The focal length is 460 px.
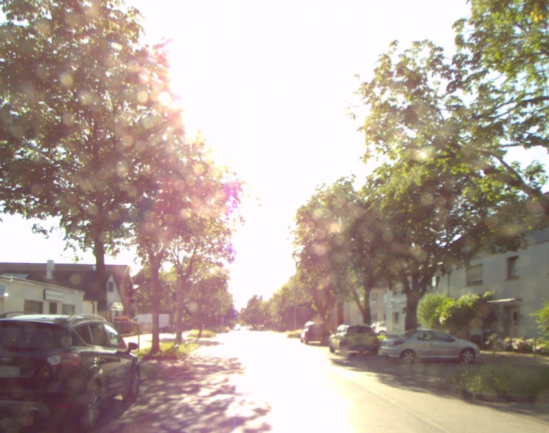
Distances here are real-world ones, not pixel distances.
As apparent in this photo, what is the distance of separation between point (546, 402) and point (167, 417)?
800cm

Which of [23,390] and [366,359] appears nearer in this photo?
[23,390]

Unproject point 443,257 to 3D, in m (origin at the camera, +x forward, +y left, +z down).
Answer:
(19.80, -6.94, 1.81)

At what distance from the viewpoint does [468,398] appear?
982 cm

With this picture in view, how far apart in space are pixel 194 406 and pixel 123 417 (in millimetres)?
1425

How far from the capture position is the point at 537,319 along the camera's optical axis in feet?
84.8

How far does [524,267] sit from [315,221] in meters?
12.3

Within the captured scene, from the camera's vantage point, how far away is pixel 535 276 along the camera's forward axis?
26.5 m

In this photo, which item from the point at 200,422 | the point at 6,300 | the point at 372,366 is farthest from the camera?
the point at 6,300

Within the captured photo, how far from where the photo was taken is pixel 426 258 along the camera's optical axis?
2046 cm

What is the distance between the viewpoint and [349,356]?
73.0ft

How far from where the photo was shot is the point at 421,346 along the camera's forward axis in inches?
693

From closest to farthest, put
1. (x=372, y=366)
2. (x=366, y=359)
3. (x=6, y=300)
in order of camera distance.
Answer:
1. (x=372, y=366)
2. (x=366, y=359)
3. (x=6, y=300)

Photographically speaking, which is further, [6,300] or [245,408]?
[6,300]

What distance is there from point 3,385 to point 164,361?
12.8 metres

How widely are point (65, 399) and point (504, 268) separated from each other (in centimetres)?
2939

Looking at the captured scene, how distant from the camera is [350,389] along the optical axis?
36.4ft

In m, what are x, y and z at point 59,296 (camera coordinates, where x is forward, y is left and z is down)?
(28.66, 14.26, 5.09)

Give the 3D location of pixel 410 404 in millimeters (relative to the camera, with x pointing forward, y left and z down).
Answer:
(9218, -2852, 3917)

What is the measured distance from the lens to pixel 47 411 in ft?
16.4

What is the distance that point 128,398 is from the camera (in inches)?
313

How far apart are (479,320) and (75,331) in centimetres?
2859

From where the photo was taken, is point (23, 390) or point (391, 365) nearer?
point (23, 390)
